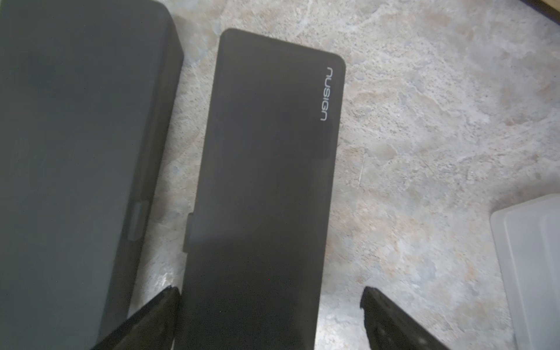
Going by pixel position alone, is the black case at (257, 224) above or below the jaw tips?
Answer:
above
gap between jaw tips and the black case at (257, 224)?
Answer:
32 mm
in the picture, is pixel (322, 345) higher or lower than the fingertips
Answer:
lower
